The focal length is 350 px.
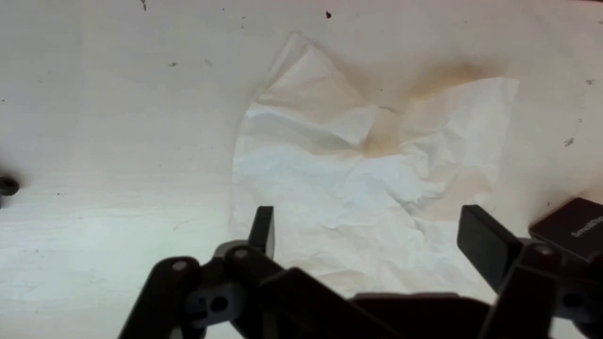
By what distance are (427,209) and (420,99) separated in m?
0.09

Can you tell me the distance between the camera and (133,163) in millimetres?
234

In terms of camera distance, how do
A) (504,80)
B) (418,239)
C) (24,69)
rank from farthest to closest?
(418,239) → (504,80) → (24,69)

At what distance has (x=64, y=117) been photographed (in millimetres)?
222

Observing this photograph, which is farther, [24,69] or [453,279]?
[453,279]

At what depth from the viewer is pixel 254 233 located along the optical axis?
0.427ft

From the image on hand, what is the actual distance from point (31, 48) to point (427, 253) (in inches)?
12.20

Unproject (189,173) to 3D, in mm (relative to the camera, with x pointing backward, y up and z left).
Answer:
(-241, -1, 80)

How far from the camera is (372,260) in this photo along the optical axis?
10.85 inches

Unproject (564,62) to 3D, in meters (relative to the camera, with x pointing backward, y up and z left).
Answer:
(-0.255, 0.081, -0.192)

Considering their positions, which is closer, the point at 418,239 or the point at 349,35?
the point at 349,35

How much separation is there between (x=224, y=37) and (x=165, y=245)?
151 mm

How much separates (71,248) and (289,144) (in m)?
0.17

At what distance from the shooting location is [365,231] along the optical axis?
0.881 ft

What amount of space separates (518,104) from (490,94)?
0.03m

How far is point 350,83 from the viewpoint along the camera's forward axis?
0.783 feet

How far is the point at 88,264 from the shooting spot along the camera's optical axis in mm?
248

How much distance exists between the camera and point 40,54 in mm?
212

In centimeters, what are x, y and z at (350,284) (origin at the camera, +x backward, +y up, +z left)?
(-27.8, -9.0, -3.7)

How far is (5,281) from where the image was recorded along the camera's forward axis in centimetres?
24.4

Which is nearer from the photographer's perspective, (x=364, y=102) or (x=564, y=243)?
(x=364, y=102)

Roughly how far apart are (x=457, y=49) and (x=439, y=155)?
0.249 ft

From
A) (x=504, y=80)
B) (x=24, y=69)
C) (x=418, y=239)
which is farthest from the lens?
(x=418, y=239)
